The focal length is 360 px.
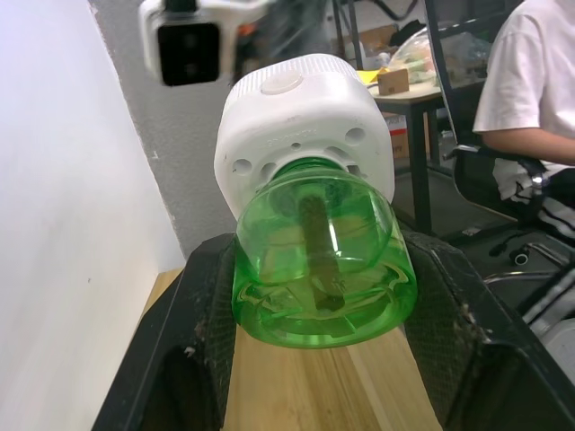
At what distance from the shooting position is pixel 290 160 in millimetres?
102

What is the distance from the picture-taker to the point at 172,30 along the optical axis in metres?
0.189

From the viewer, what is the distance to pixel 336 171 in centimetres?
8.8

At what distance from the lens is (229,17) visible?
0.193 m

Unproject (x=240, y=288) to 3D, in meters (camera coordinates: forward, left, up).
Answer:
(0.077, 0.009, -0.016)

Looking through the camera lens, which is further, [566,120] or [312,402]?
[566,120]

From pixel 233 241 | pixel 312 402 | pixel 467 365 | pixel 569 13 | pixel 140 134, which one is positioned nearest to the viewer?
pixel 467 365

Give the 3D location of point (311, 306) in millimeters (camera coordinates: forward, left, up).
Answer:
(80, -6, -21)

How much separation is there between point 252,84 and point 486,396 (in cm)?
10.4

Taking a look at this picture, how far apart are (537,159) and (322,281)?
1.045 metres

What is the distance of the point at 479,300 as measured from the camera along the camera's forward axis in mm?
63

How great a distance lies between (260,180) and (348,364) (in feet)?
0.791

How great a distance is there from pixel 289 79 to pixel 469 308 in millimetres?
79

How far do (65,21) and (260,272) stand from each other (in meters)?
0.517

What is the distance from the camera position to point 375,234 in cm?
7.7

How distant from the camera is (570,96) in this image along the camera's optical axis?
0.864 meters

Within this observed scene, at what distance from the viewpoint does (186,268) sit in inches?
2.92

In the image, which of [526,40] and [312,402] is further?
[526,40]

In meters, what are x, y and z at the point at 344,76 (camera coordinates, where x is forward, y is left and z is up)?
(0.107, -0.018, 0.041)

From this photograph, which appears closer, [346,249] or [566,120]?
[346,249]

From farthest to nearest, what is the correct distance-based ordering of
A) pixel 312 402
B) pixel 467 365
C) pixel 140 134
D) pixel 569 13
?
pixel 569 13, pixel 140 134, pixel 312 402, pixel 467 365

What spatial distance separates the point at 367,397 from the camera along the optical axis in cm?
26.6
